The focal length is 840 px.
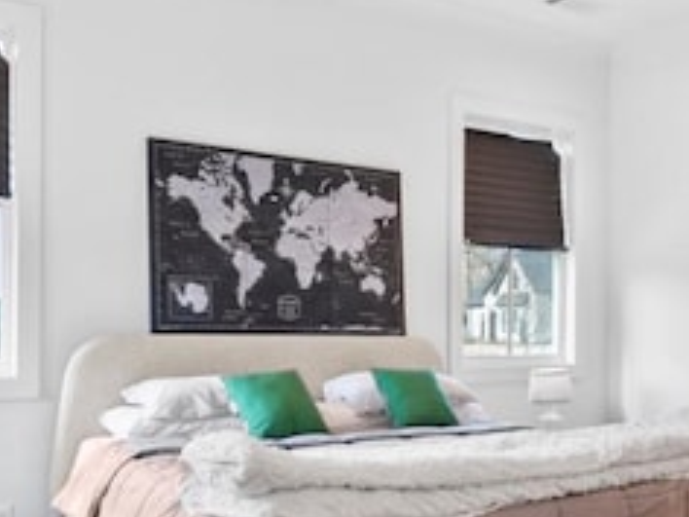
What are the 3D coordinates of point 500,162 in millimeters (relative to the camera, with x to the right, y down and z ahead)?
(953, -559, 5037)

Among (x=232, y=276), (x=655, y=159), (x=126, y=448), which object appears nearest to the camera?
(x=126, y=448)

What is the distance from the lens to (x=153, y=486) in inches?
101

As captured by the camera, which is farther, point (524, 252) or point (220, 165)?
point (524, 252)

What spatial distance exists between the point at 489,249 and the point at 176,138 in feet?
6.40

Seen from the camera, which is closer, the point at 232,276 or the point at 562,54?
the point at 232,276

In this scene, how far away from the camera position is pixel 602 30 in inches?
200

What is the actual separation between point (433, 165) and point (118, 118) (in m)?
1.69

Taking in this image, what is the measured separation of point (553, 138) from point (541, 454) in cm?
334

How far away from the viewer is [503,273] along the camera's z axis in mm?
5043

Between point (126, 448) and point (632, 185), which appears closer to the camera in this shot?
point (126, 448)

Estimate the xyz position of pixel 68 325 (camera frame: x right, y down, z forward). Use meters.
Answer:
(-1.16, 0.31, 3.75)

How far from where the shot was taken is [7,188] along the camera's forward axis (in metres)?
3.71

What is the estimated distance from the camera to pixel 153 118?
158 inches

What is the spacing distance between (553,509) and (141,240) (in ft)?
7.79

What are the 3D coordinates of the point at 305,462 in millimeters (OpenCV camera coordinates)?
(-84, 477, 1925)

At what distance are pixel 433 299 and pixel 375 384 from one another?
1.04m

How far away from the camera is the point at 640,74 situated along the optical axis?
5.14m

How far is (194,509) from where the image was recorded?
220cm

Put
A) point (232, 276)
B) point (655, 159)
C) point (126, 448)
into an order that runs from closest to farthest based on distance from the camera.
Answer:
point (126, 448), point (232, 276), point (655, 159)

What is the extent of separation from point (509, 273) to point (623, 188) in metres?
0.92

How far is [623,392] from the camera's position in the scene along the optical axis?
5.07m

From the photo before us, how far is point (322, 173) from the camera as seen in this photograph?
4.35 metres
